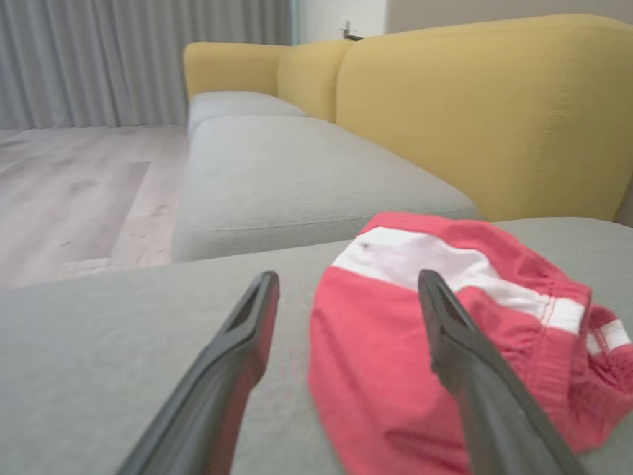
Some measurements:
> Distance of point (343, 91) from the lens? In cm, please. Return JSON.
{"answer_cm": 147.4}
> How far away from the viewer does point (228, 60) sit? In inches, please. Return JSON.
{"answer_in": 101.3}
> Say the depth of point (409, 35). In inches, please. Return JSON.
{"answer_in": 42.3}
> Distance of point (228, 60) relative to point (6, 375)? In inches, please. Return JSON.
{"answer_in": 107.9}
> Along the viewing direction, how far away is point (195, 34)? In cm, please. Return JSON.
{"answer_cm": 317.3}
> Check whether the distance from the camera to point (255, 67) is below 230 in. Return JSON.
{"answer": true}
